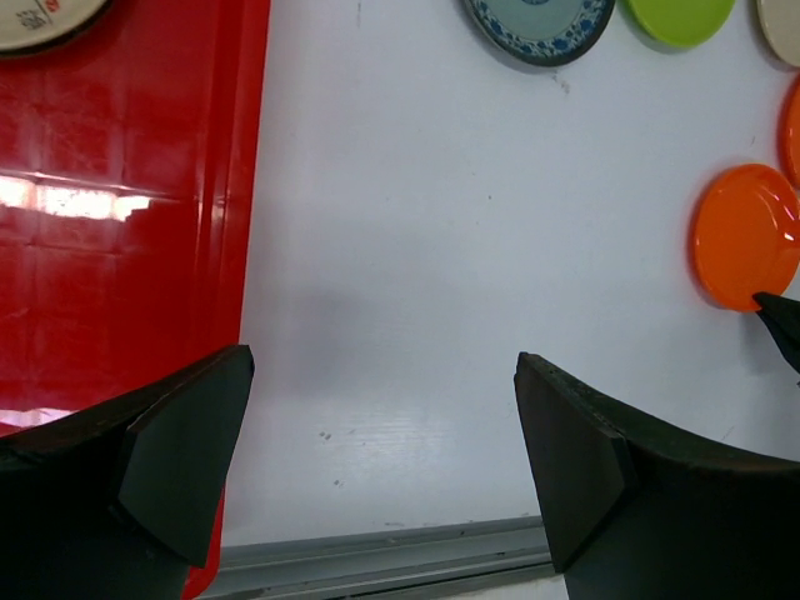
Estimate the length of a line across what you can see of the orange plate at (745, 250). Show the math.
True size ≈ 15.2 cm
Edge pixels: (745, 165), (745, 310)
Size in the image = 310 − 165 = 145 px
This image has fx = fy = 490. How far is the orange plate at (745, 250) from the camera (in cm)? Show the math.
Depth = focal length × true size / size in the image = 490 × 15.2 / 145 = 51.4 cm
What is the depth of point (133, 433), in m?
0.085
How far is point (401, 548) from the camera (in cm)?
40.7
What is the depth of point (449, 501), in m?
0.419
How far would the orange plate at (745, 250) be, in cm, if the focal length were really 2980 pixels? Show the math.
Depth = focal length × true size / size in the image = 2980 × 15.2 / 145 = 312.4 cm
